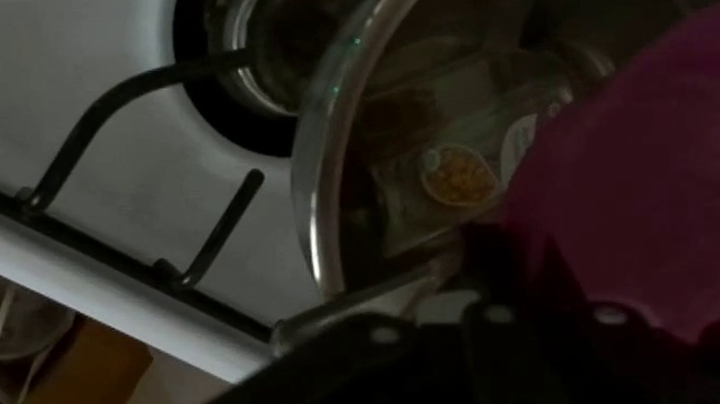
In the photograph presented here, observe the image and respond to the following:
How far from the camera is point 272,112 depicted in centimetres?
32.8

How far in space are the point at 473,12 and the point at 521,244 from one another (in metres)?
0.146

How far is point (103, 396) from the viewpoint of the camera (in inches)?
51.66

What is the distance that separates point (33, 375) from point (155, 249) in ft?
1.055

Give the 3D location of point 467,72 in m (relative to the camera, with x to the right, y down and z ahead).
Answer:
(0.037, -0.045, 0.284)

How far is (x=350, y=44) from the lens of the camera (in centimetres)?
20.9

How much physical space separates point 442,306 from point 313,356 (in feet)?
0.110

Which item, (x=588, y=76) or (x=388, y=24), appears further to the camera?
(x=588, y=76)

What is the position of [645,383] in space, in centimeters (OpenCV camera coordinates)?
(3.6, 2.3, 10.3)

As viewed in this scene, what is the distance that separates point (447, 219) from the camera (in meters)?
0.259

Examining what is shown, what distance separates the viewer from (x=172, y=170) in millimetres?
326

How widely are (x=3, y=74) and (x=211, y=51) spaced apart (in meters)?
0.077

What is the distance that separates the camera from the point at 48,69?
29.7 centimetres

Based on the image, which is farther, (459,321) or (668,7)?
(668,7)

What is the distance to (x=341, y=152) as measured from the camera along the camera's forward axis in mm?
202

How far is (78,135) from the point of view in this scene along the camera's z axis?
10.26 inches

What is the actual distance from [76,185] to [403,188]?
131mm

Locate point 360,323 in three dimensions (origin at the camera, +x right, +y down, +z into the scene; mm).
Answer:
(0, 18, 122)

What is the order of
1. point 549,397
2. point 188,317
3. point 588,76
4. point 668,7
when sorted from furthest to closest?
1. point 188,317
2. point 588,76
3. point 668,7
4. point 549,397

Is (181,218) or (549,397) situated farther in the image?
(181,218)

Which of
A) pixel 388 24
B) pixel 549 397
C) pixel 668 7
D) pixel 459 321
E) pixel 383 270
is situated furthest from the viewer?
pixel 668 7

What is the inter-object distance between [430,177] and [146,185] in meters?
0.124

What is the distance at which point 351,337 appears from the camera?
0.389 feet
